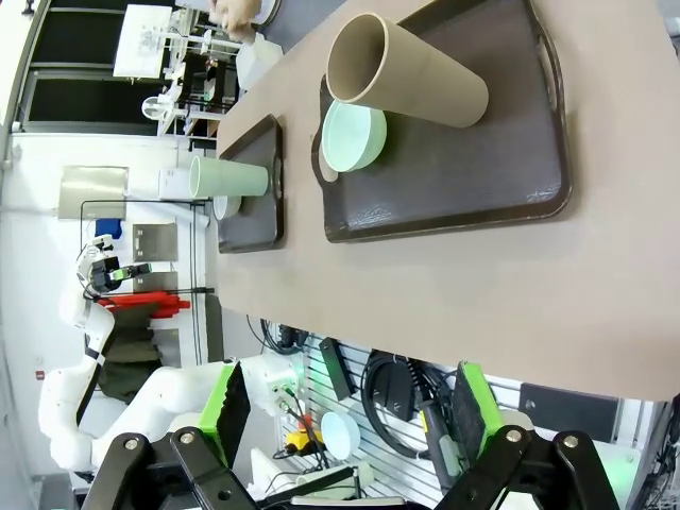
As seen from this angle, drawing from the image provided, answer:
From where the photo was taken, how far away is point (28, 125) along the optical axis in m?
2.978

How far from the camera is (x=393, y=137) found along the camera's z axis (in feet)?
1.616

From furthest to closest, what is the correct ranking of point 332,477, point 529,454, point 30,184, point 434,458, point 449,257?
point 30,184, point 332,477, point 434,458, point 449,257, point 529,454

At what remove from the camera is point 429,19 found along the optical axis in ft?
1.355

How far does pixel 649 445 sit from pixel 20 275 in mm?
4655

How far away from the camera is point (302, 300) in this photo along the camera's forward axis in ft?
2.349

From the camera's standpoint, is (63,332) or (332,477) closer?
(332,477)

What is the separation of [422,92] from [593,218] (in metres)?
0.190

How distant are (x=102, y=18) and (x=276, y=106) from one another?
4586 mm

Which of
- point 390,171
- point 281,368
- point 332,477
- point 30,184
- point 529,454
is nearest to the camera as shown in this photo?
point 529,454

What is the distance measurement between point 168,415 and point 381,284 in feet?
2.144

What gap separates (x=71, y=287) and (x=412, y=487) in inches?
38.39

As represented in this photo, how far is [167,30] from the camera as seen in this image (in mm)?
2544

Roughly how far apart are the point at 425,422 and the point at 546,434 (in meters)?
0.213

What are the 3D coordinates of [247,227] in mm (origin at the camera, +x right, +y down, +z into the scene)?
(-238, -89, 915)

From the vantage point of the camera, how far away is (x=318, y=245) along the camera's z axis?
661mm

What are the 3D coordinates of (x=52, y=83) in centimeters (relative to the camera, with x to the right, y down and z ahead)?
(-329.0, -203.9, 308.6)

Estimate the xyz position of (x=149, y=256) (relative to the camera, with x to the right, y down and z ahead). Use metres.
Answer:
(-2.193, -0.089, 3.948)

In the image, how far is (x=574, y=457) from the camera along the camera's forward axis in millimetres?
78

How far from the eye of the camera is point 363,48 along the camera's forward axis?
1.106ft

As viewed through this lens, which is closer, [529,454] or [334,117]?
[529,454]

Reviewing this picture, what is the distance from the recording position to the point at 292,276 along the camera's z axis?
737 mm

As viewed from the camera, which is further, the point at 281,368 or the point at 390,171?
the point at 281,368
